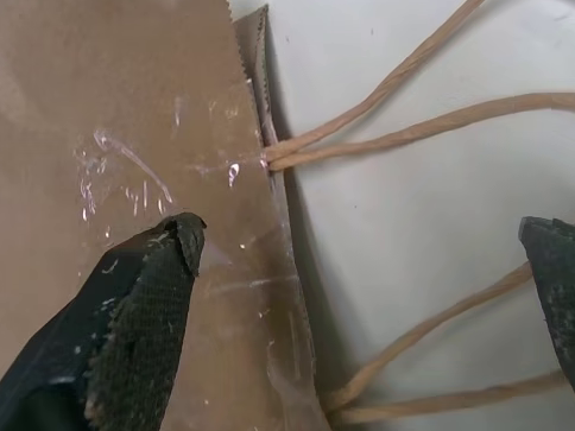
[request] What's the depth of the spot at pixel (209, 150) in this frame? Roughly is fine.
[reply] ~5 inches.
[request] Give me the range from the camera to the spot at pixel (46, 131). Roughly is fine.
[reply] ~5 inches.
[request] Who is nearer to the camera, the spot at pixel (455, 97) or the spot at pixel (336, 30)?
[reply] The spot at pixel (455, 97).
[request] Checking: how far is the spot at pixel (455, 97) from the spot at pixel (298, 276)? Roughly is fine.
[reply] ~3 inches.
